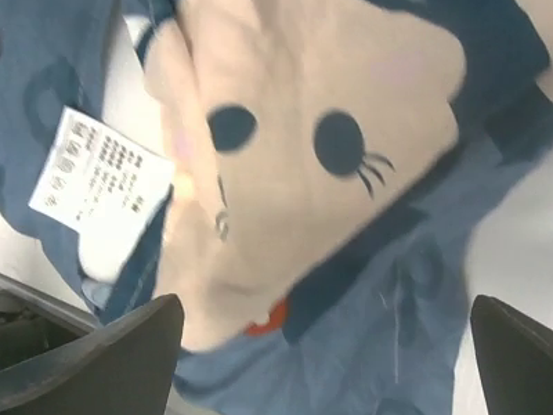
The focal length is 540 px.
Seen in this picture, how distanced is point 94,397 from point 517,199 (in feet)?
0.82

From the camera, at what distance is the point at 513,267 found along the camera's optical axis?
0.28 metres

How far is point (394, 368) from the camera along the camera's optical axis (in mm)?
304

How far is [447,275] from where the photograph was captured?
0.29m

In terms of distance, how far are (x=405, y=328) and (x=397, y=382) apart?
3.6 cm

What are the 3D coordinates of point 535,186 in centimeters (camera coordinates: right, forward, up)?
(13.8, 27.3, 1.2)

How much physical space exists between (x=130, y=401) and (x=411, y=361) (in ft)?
0.74

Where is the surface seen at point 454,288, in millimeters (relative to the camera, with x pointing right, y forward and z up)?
(102, 294, -46)

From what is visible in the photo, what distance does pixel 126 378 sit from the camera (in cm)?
11.0

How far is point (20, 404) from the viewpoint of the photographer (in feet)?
0.25

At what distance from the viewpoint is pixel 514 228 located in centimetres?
28.0

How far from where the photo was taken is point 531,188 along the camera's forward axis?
274mm

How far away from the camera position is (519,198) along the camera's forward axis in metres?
0.28

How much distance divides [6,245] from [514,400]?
64.2cm

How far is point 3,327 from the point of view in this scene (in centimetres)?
53.2

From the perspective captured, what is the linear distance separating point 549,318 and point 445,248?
2.60 inches

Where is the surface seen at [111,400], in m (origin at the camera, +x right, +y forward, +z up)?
(-0.032, 0.102, -0.037)
